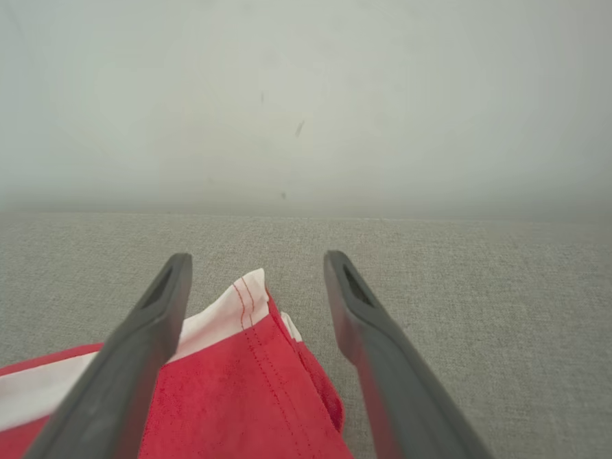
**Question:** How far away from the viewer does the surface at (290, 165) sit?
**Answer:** It's about 38.9 cm away.

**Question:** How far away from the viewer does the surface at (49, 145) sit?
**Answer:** It's about 40.2 cm away.

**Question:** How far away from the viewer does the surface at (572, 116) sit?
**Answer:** It's about 32.1 cm away.

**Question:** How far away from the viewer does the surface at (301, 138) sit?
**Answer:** It's about 36.5 cm away.

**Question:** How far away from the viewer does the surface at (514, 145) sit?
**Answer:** It's about 34.6 cm away.

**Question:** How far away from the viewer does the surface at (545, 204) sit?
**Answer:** It's about 38.4 cm away.

